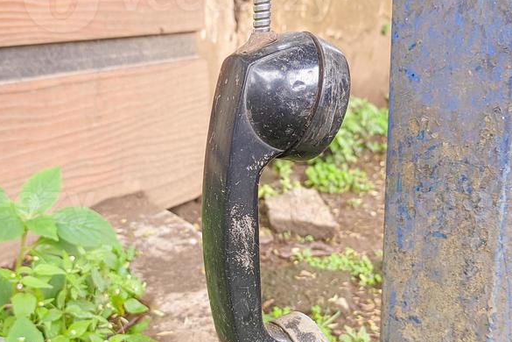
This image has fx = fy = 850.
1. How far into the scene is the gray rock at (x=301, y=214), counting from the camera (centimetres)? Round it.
93
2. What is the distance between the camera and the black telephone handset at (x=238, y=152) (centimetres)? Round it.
43
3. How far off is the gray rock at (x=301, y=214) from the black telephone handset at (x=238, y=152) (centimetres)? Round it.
51
